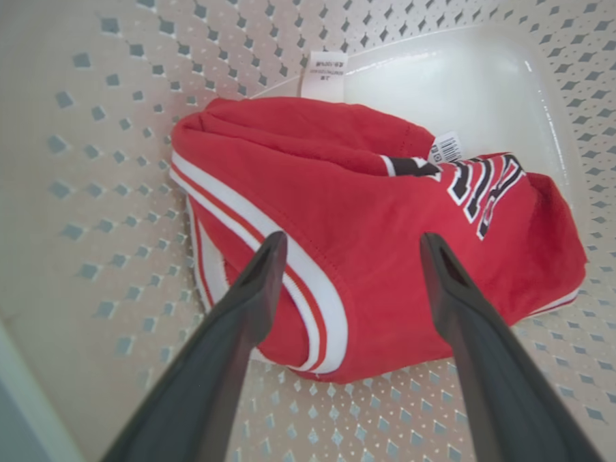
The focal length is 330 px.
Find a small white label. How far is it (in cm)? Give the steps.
Position in the image: (327, 63)
Endpoints: (304, 73), (343, 77)
Apparent size = sqrt((343 - 304)^2 + (77 - 73)^2) = 39 px
Physical size: about 2.5 cm
Distance = focal length * physical size / apparent size = 330 * 2.5 / 39 = 21.2 cm
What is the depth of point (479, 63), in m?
0.228
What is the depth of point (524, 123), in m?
0.231
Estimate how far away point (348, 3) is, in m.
0.179
